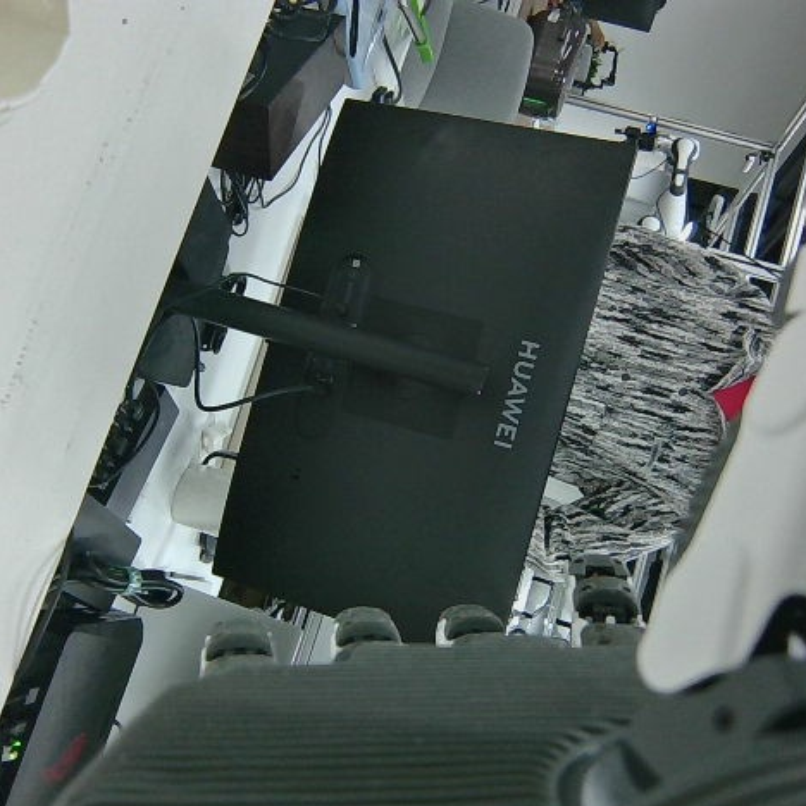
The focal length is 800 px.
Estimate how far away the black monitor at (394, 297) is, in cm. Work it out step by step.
Real size ≈ 52.4 cm
Endpoints: (309, 607), (445, 116)
Apparent size = √((445 - 309)² + (607 - 116)²) = 509 px
Distance from the camera = focal length · real size / apparent size = 800 · 52.4 / 509 = 82.4 cm
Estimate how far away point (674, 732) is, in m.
0.083
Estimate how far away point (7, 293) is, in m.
0.456
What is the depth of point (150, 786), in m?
0.093
